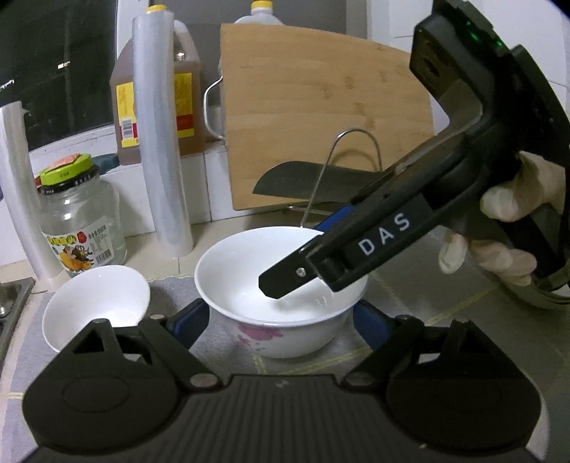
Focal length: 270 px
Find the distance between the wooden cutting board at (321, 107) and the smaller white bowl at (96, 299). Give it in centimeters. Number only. 34.4
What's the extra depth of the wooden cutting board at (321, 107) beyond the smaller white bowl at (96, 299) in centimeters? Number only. 11.0
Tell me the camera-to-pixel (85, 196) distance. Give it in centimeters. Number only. 23.6
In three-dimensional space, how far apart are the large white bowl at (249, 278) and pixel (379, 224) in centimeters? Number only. 12.8
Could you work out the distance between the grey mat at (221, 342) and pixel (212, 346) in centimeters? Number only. 0.8
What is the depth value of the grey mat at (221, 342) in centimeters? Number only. 21.2
